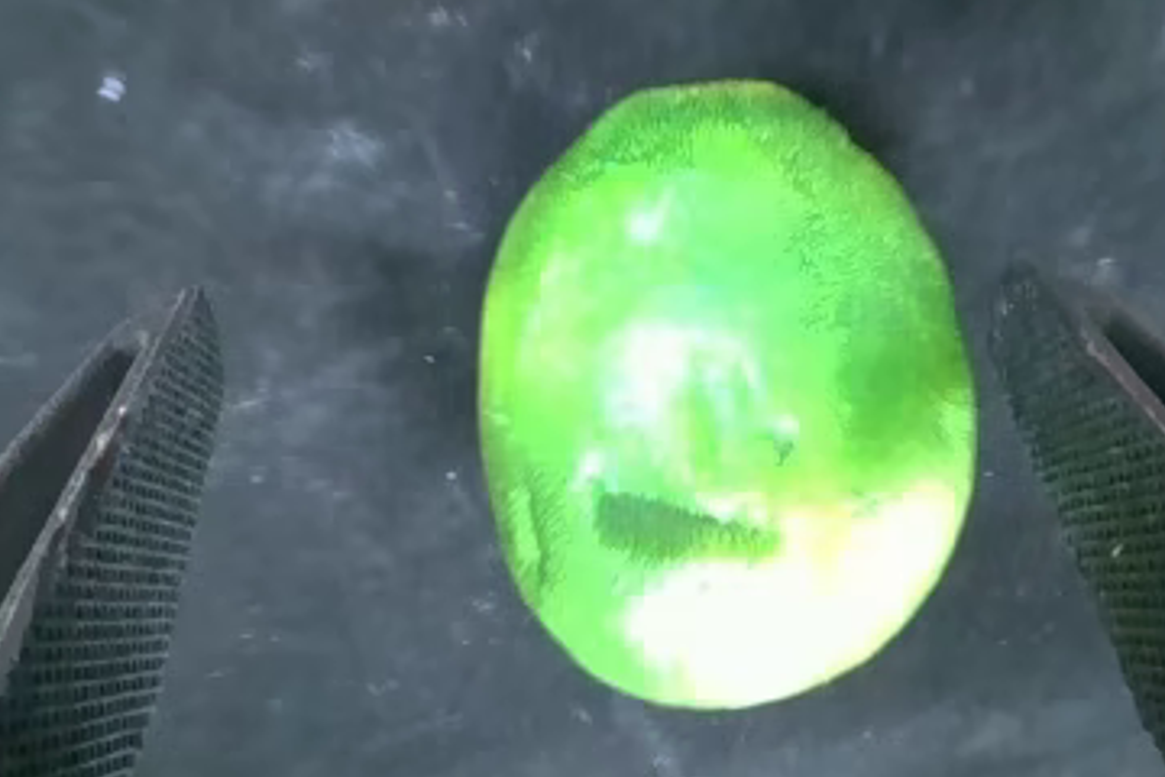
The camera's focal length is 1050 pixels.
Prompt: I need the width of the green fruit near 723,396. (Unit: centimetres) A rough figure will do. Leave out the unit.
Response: 6

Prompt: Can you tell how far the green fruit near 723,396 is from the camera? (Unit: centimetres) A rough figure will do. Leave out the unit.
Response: 11

